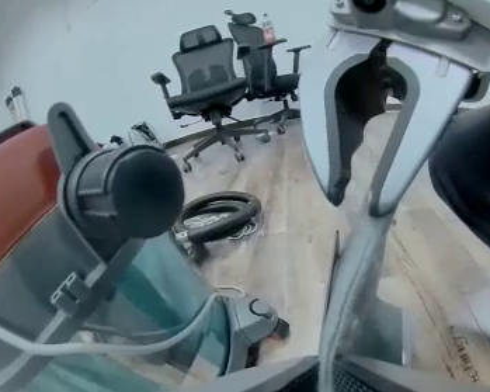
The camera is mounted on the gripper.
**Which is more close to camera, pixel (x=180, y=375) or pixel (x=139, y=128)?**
Pixel (x=180, y=375).

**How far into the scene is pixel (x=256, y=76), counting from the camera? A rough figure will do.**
178 cm.

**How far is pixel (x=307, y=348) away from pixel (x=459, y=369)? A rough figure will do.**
29 cm.

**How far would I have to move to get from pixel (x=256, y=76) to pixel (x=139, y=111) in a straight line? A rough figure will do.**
163 cm.

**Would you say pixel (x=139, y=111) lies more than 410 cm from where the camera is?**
Nope.

